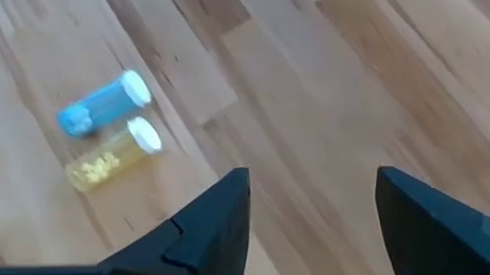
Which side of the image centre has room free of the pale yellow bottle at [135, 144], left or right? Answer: Right.
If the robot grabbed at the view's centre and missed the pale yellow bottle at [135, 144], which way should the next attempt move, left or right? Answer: Left.
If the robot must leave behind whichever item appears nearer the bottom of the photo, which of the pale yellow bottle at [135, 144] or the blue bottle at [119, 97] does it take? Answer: The blue bottle.
